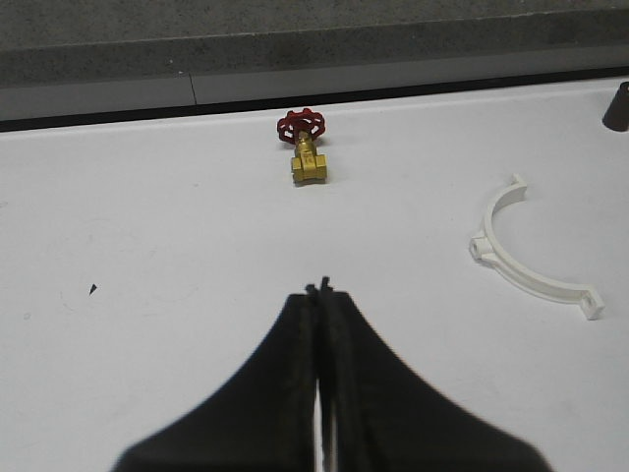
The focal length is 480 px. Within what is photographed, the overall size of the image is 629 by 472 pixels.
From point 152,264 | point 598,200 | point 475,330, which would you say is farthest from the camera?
point 598,200

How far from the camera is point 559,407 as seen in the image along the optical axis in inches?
13.22

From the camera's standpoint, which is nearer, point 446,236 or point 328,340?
point 328,340

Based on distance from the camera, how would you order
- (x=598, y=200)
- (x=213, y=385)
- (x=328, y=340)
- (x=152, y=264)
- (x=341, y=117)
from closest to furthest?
(x=328, y=340), (x=213, y=385), (x=152, y=264), (x=598, y=200), (x=341, y=117)

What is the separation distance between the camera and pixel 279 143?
0.531 meters

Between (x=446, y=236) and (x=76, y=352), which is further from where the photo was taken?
(x=446, y=236)

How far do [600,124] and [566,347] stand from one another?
29.9 centimetres

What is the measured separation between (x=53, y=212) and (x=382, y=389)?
46.8cm

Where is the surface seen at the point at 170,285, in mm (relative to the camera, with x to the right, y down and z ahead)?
(-122, 60, 407)

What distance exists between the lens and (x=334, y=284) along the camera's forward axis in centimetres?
40.8

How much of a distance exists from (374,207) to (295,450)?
0.411 metres

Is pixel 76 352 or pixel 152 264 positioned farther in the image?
pixel 152 264

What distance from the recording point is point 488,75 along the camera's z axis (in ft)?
1.938

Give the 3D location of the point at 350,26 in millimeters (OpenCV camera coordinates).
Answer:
(37, -197, 507)

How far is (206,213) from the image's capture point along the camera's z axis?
1.517ft

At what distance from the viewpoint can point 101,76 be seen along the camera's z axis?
20.23 inches

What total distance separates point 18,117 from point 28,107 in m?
0.021

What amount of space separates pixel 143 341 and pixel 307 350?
31.7cm

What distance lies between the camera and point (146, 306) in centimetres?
39.3

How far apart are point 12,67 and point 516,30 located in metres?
0.528

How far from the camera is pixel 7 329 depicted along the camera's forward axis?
0.380 m

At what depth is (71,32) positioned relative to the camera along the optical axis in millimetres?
500

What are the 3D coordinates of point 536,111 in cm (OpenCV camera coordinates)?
(25.6, -11.9, 56.3)
